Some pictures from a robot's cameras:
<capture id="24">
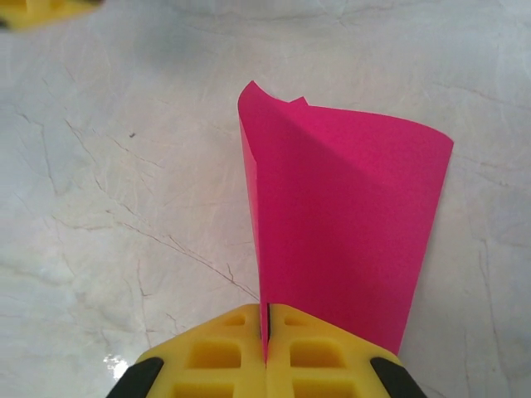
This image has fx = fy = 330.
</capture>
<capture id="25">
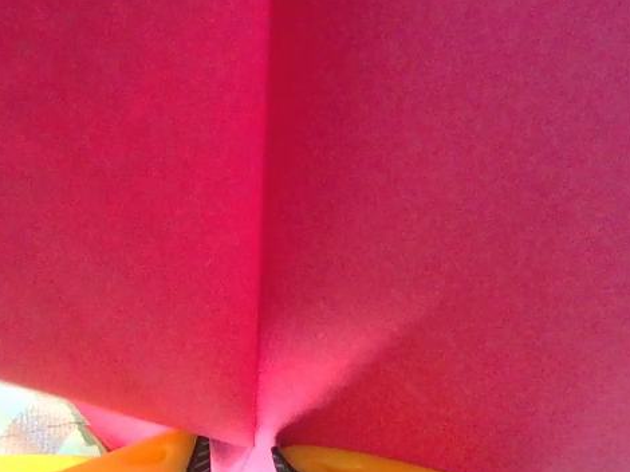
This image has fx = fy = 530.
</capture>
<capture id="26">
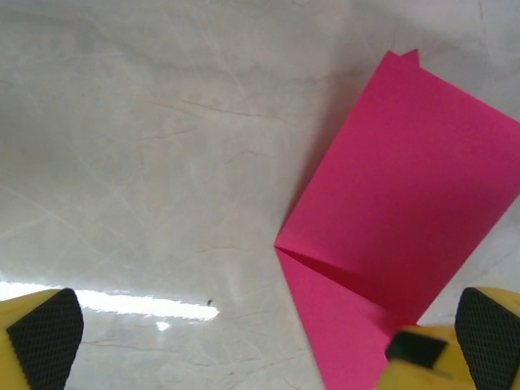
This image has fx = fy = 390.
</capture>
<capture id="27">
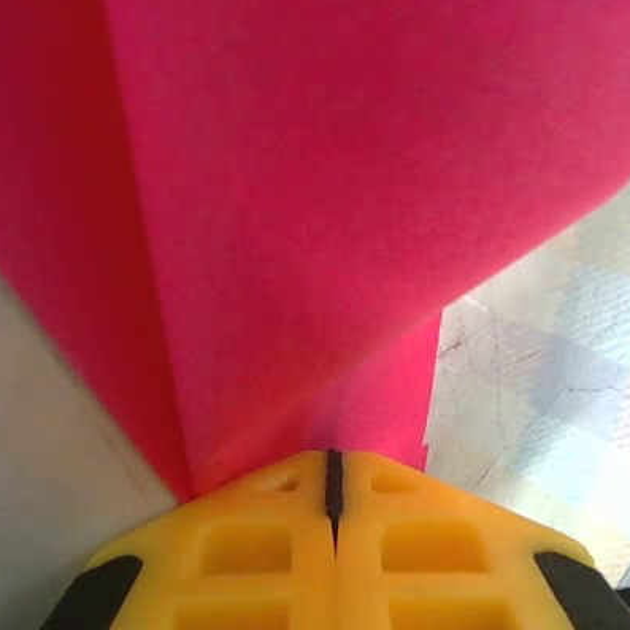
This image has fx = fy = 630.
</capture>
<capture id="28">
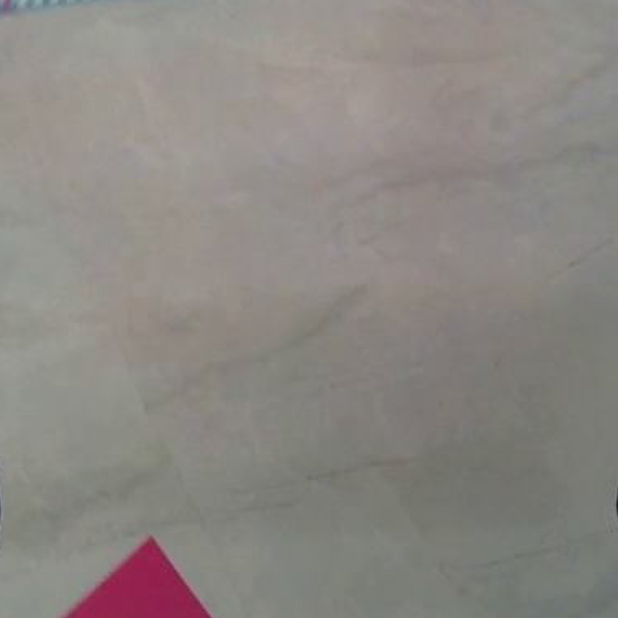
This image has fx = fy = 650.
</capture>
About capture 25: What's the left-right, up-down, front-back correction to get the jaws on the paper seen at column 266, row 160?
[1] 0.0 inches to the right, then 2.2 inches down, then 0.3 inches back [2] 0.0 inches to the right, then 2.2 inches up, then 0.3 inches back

[2]

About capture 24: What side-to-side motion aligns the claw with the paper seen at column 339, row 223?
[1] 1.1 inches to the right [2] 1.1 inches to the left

[1]

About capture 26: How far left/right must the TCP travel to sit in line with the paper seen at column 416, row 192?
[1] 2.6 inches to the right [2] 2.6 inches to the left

[1]

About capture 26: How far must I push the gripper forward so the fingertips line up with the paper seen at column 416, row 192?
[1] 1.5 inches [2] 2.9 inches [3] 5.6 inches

[2]

